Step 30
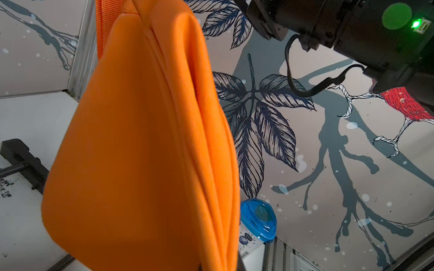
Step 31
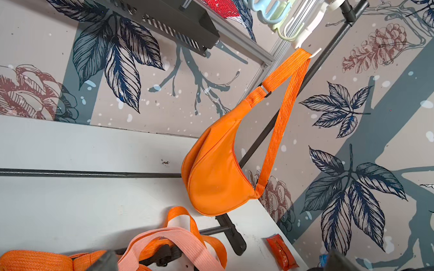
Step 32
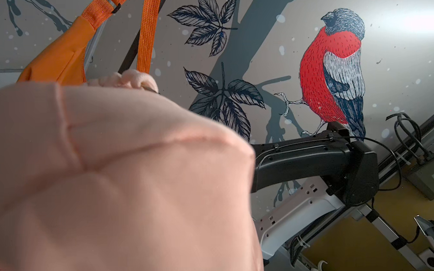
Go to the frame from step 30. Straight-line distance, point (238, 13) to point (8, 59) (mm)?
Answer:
543 mm
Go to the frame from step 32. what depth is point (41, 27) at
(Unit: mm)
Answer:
641 mm
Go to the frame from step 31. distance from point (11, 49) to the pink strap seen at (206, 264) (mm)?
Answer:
591 mm
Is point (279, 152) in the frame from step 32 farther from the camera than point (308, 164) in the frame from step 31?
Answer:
no
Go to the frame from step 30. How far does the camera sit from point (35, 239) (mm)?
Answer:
331 mm
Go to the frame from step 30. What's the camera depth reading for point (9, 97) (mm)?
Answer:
538 mm
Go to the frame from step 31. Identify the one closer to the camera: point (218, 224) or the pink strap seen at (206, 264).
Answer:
the pink strap seen at (206, 264)
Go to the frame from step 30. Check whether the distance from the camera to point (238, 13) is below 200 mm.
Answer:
no
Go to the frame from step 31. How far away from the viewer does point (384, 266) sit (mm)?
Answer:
592 mm
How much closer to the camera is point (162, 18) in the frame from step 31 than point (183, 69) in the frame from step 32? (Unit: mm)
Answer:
275 mm
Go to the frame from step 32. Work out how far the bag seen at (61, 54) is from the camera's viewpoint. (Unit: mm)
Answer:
305 mm
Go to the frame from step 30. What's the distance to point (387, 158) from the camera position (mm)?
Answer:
468 mm
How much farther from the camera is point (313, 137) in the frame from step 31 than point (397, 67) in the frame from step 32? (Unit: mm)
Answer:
168 mm
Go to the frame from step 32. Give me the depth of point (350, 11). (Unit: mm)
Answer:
558 mm
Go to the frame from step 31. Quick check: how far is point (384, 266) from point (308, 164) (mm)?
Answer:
325 mm
